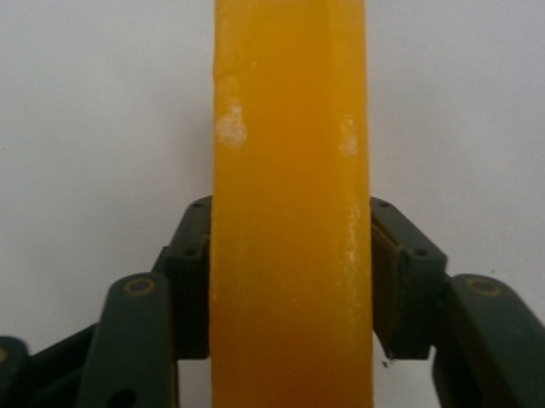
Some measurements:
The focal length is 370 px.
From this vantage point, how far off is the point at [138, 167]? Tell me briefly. Roughly 13.4 cm.
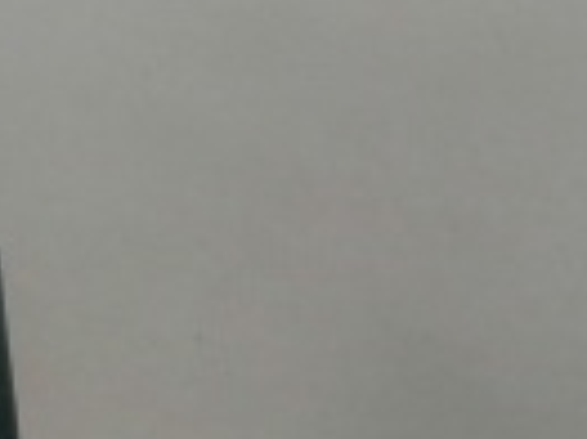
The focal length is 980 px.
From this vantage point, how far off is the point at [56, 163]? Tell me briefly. Roughly 18.1 cm.
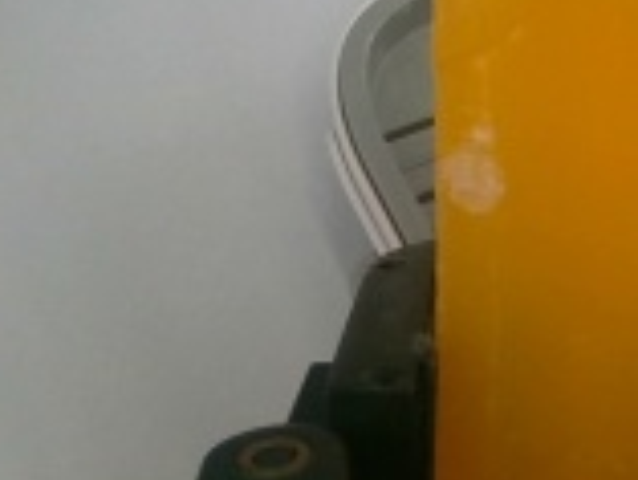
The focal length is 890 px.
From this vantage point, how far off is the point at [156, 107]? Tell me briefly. Roughly 26.0 cm.
